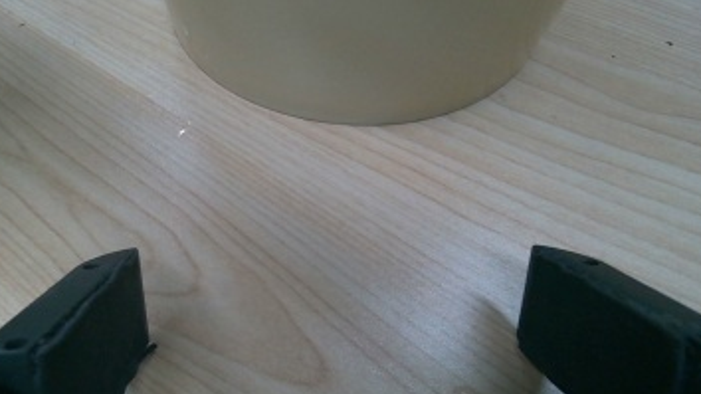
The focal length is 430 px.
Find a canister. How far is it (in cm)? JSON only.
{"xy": [361, 48], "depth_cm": 10.4}
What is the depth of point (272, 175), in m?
0.121
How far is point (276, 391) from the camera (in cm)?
9.3
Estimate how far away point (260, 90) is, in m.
0.126
